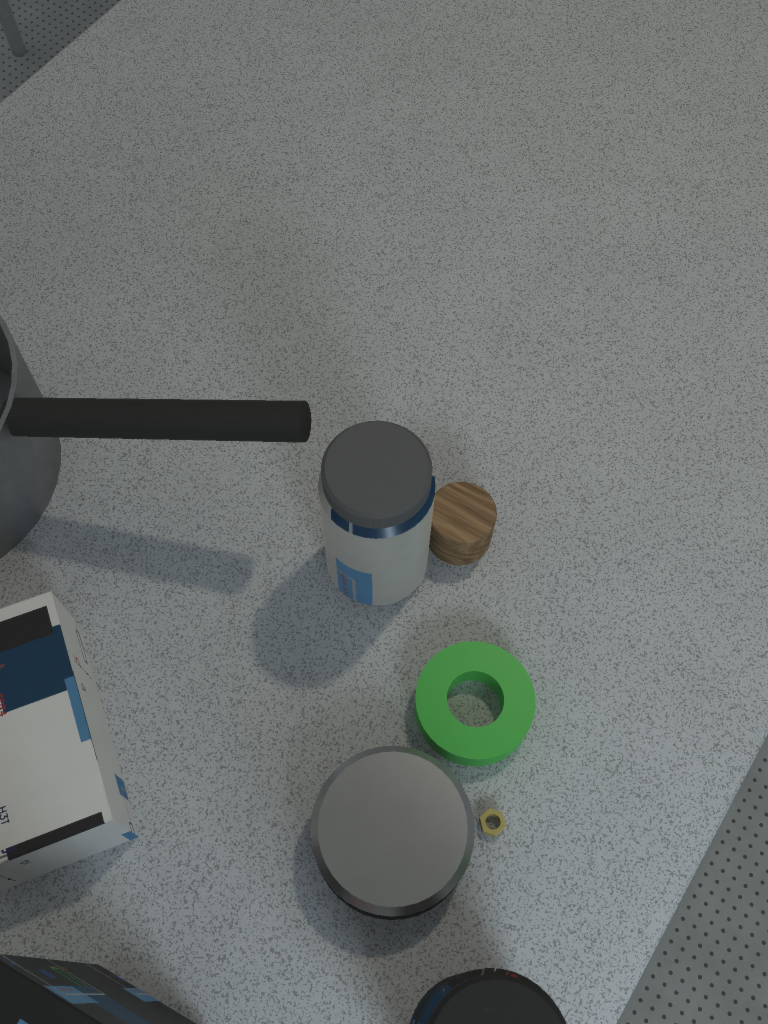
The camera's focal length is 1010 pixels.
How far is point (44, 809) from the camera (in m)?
0.49
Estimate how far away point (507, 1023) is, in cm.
39.3
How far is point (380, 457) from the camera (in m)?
0.51
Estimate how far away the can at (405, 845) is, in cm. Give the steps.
Physical size ≈ 8.4 cm
Endpoints: (332, 772), (451, 891)
Size in pixels = sqrt((451 - 332)^2 + (891 - 772)^2) = 168 px
Distance = focal length * physical size / size in pixels = 1010 * 8.4 / 168 = 50.5 cm
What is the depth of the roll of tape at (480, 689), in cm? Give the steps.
Physical size ≈ 6.9 cm
Endpoints: (446, 758), (501, 648)
Size in pixels = sqrt((501 - 446)^2 + (758 - 648)^2) = 123 px
Distance = focal length * physical size / size in pixels = 1010 * 6.9 / 123 = 56.7 cm
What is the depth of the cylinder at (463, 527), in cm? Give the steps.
Physical size ≈ 5.0 cm
Endpoints: (459, 564), (468, 482)
Size in pixels = sqrt((468 - 459)^2 + (564 - 482)^2) = 82 px
Distance = focal length * physical size / size in pixels = 1010 * 5.0 / 82 = 61.6 cm
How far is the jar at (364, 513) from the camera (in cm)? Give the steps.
Physical size ≈ 5.7 cm
Endpoints: (321, 513), (432, 513)
Size in pixels = 432 - 321 = 111 px
Distance = focal length * physical size / size in pixels = 1010 * 5.7 / 111 = 51.9 cm
